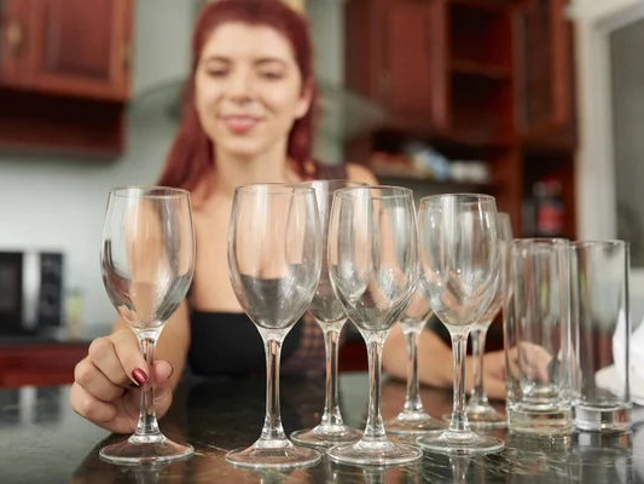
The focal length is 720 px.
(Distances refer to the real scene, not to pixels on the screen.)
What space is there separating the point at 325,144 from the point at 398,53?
1.60 ft

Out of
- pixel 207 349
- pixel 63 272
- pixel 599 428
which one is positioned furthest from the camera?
pixel 63 272

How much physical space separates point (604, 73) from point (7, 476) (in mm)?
3447

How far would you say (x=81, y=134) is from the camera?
2.66 meters

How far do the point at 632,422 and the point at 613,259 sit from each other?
0.16 meters

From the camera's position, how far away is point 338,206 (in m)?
0.56

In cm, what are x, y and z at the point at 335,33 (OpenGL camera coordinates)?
(6, 92, -320)

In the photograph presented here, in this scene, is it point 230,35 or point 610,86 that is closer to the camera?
point 230,35

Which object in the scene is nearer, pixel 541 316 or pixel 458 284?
pixel 458 284

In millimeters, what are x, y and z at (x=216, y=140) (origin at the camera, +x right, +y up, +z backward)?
(-202, 194, -1386)

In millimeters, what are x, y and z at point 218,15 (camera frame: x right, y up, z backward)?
(-203, 443, -1412)

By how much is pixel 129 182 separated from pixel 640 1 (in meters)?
2.31

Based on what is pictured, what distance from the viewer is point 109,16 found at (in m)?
2.49

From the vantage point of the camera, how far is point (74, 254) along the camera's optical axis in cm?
270

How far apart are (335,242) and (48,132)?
2335mm

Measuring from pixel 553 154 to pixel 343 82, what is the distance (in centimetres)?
107

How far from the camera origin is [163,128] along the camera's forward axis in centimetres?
286

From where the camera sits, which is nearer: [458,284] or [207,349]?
[458,284]

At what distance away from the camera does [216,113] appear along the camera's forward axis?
1.36m

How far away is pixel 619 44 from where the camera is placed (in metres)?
3.37

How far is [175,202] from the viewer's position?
591 mm

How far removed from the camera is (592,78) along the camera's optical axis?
3.42 m

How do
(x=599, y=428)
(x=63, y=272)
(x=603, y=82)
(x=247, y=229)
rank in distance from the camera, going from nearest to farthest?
(x=247, y=229) < (x=599, y=428) < (x=63, y=272) < (x=603, y=82)
